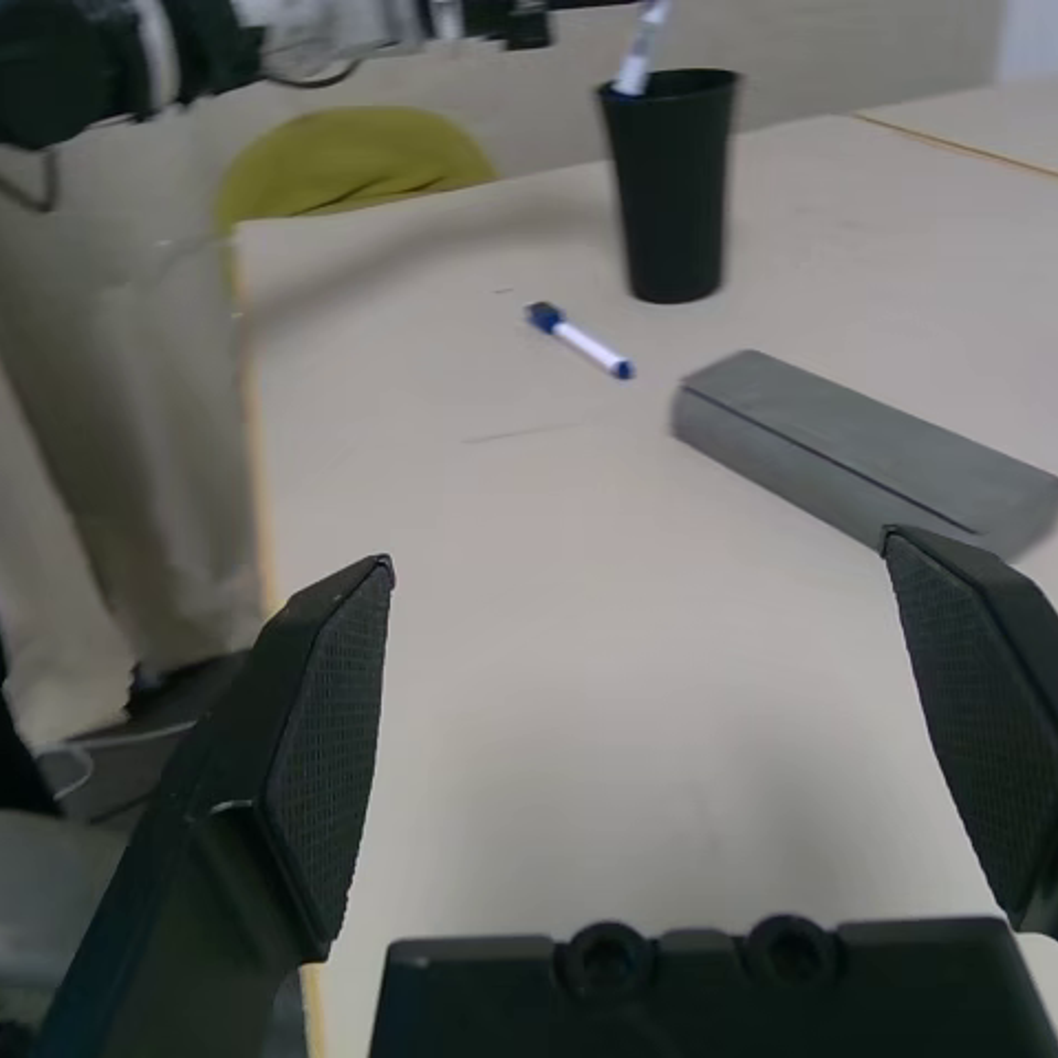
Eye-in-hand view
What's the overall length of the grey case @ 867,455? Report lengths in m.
Around 0.158 m.

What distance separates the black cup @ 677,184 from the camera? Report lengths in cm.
Around 48.2 cm.

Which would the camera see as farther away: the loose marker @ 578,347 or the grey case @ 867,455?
The loose marker.

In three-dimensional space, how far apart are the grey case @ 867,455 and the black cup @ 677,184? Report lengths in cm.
Around 23.0 cm.

